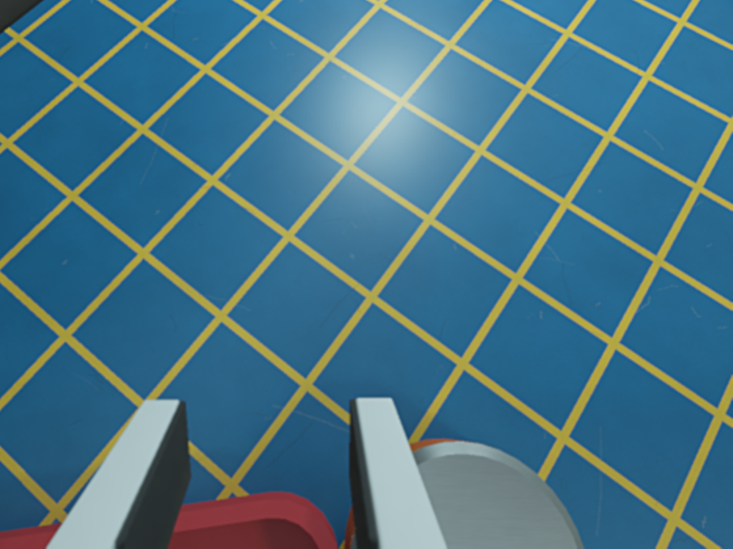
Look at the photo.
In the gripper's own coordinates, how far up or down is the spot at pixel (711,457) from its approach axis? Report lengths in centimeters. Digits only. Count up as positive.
-7.3
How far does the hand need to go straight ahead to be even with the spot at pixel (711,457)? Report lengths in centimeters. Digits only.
8.5
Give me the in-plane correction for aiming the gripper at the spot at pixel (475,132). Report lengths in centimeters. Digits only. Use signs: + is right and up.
10.2, 6.4
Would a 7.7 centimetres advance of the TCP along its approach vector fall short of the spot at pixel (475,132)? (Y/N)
Y
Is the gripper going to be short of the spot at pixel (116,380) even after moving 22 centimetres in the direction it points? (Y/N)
N
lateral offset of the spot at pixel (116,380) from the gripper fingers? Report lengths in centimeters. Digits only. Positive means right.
-8.0
